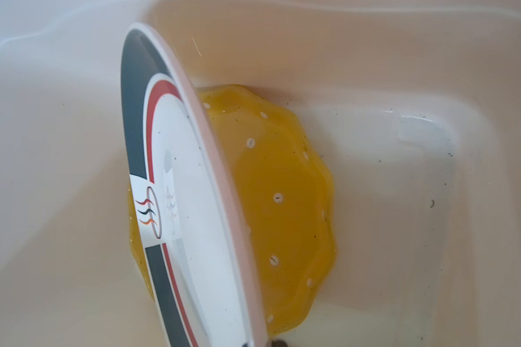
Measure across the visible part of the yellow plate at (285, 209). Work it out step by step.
Physical size: about 14.5 cm
Edges: (253, 94), (313, 299)
Size in pixels = sqrt((313 - 253)^2 + (299 - 94)^2) = 214 px
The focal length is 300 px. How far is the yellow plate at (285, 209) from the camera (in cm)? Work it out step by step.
Distance = focal length * physical size / size in pixels = 300 * 14.5 / 214 = 20.3 cm
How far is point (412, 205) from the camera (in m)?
0.21
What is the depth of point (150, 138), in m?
0.17
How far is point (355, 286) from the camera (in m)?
0.23
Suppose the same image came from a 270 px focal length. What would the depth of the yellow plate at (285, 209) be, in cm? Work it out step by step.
Distance = focal length * physical size / size in pixels = 270 * 14.5 / 214 = 18.3 cm
